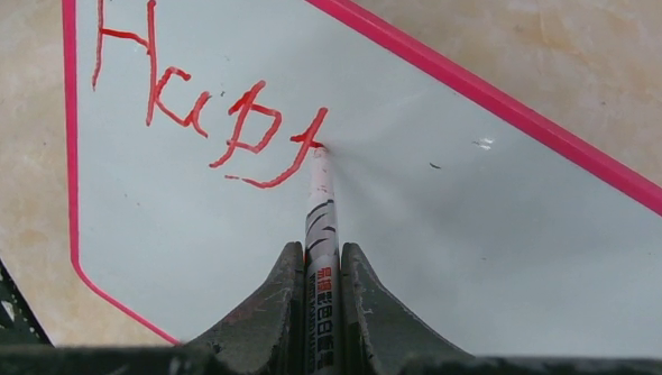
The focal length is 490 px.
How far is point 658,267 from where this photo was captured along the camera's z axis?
16.1 cm

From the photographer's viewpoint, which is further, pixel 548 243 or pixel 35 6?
pixel 35 6

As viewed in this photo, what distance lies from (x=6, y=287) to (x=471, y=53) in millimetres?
406

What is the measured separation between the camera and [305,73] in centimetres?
17.5

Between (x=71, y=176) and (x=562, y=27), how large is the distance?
1.189ft

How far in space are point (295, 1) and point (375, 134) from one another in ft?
0.17

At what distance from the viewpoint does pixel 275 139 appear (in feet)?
0.65

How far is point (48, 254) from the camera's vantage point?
1.248 ft

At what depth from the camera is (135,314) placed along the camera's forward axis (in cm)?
34.0

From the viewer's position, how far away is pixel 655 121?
14.39 inches

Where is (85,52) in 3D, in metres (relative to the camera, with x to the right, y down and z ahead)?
(-0.109, -0.060, 0.216)

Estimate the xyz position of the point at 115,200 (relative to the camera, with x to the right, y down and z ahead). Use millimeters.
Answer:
(-120, 7, 271)

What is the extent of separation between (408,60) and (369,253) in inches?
3.58

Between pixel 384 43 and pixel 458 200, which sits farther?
pixel 458 200

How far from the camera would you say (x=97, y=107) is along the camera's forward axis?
233mm

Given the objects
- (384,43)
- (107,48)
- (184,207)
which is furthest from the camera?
(184,207)

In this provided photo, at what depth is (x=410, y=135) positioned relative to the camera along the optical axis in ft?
0.56

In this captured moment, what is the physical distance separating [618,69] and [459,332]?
27.4 centimetres

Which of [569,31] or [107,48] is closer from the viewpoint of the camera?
[107,48]

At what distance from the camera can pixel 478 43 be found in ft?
1.23

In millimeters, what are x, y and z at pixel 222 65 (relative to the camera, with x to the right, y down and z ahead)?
(-42, -47, 188)

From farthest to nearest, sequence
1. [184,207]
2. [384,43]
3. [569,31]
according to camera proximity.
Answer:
[569,31]
[184,207]
[384,43]
